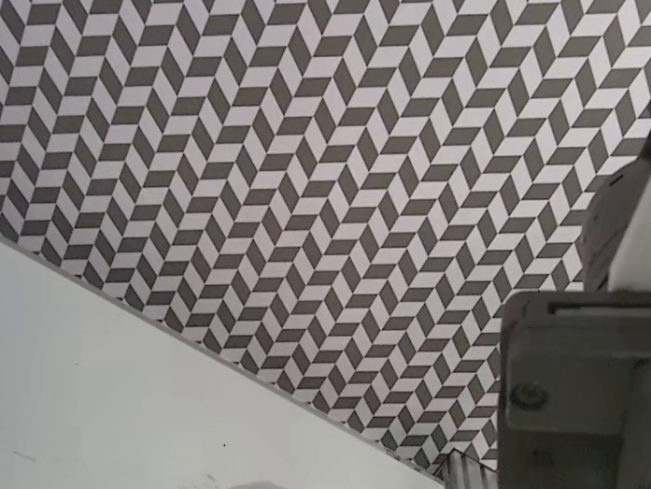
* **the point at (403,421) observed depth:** 0.72 meters.
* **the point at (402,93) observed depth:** 0.60 meters.
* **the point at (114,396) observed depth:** 0.53 meters.
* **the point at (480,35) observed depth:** 0.58 meters.
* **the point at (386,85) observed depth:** 0.60 meters.
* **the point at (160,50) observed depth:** 0.61 meters.
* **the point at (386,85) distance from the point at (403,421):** 0.35 meters.
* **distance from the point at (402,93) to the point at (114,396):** 0.37 meters.
